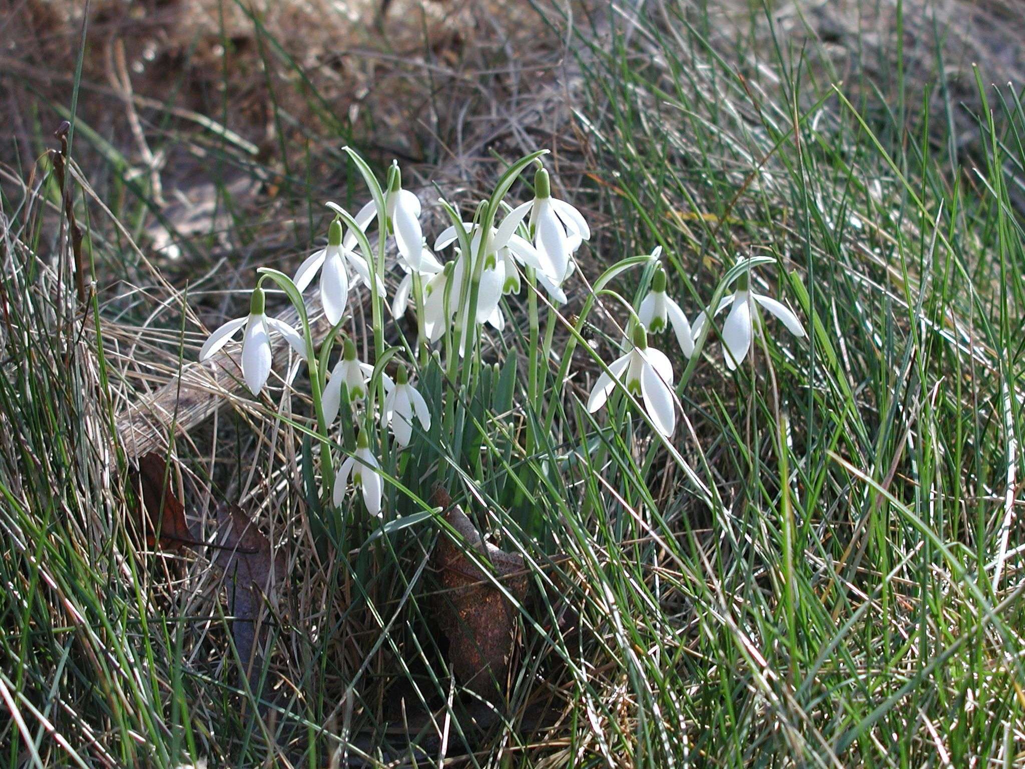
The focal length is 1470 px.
Prompt: Does the green and white flower @ x=641, y=382 measure wider than 2 inches across? (Y/N)
Response: N.

Prompt: How long would the white petal @ x=255, y=355 be if I held it up to a ruler? Use inches. No need to be exact.
Response: Roughly 1 inch at its longest.

Prompt: Real size comparison: the clump of snowdrops @ x=462, y=328 versus the snowdrop flower @ x=550, y=228. Which is bigger?
Response: The clump of snowdrops is bigger.

Prompt: If I drew a straight line from the clump of snowdrops @ x=462, y=328 to the green flower stem @ x=311, y=367, how long would it be? Use inches. No need to be exact.
Response: Straight line: 2 inches.

